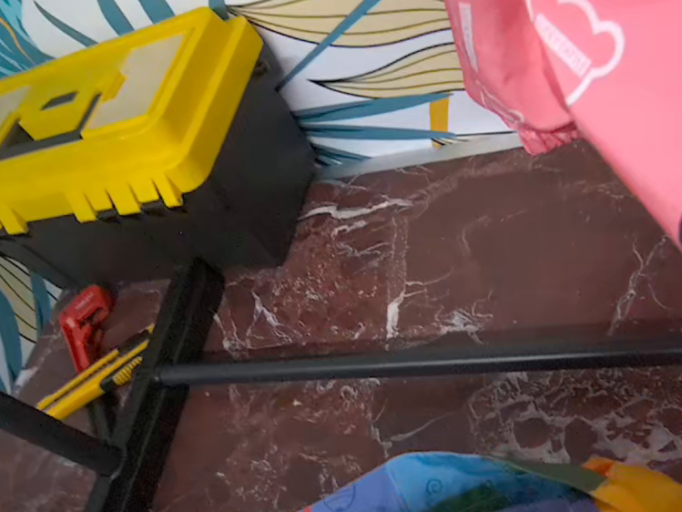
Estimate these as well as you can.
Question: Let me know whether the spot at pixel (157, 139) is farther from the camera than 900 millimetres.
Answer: no

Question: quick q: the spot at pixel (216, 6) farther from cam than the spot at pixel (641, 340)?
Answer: yes

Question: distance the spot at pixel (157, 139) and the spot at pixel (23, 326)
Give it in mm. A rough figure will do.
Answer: 436 millimetres

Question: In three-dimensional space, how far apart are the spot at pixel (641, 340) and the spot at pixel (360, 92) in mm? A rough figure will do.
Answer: 355 millimetres

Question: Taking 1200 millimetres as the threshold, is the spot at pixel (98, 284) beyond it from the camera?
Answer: no

